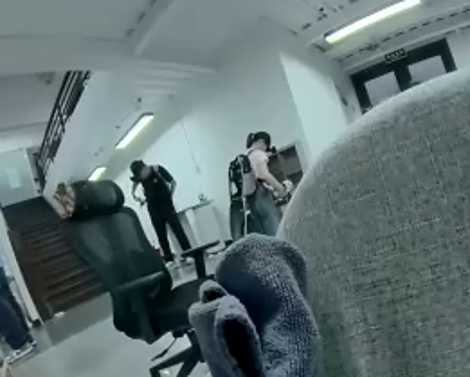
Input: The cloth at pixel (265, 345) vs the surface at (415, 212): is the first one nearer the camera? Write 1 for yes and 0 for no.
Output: 1
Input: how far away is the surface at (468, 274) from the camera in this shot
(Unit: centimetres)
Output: 10.3 cm.
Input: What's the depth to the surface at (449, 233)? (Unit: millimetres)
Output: 113 mm.
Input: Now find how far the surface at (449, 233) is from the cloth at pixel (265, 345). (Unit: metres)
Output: 0.110 m.
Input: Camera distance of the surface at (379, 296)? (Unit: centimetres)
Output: 12.5 cm.
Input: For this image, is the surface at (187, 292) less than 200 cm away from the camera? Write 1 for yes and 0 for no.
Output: 1
